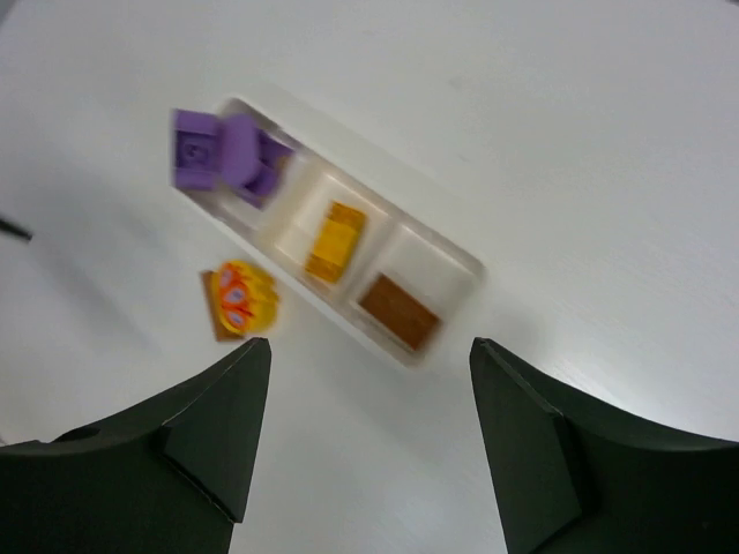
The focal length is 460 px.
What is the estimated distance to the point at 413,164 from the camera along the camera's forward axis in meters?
0.385

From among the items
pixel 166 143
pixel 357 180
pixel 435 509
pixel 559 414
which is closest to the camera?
pixel 559 414

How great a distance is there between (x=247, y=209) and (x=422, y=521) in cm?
30.3

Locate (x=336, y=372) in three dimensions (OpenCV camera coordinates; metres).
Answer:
(-0.034, 0.074, 0.377)

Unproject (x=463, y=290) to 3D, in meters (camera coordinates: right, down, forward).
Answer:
(0.067, 0.006, 0.355)

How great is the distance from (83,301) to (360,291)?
0.986 feet

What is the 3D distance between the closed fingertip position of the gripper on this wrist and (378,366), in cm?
22.5

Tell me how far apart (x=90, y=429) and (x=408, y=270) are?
0.995ft

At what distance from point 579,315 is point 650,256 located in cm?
6.6

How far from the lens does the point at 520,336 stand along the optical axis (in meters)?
0.342

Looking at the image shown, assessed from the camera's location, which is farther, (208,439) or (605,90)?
(605,90)

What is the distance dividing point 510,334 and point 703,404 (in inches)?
5.27

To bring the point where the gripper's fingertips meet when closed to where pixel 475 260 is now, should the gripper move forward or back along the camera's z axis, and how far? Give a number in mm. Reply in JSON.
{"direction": "forward", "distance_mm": 208}

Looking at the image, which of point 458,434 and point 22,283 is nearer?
point 458,434

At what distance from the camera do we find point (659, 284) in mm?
322

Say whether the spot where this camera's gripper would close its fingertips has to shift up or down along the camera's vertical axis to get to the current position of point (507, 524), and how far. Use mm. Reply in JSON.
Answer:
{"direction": "down", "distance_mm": 38}

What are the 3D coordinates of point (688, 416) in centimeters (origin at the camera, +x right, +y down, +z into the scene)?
(21.2, 9.1, 30.6)

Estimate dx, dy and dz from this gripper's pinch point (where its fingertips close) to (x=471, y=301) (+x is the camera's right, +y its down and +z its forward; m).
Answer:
(0.076, -0.007, 0.205)

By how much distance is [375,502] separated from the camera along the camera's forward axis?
1.160 feet

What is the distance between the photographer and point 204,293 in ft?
1.386

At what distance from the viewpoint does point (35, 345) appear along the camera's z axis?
1.543 ft

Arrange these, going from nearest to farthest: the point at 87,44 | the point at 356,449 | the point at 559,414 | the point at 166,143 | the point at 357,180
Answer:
the point at 559,414 < the point at 356,449 < the point at 357,180 < the point at 166,143 < the point at 87,44

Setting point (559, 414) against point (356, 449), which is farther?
point (356, 449)

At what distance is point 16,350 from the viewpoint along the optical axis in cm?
47.6

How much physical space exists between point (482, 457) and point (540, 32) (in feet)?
1.125

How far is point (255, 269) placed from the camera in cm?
38.9

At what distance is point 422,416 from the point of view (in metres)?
0.354
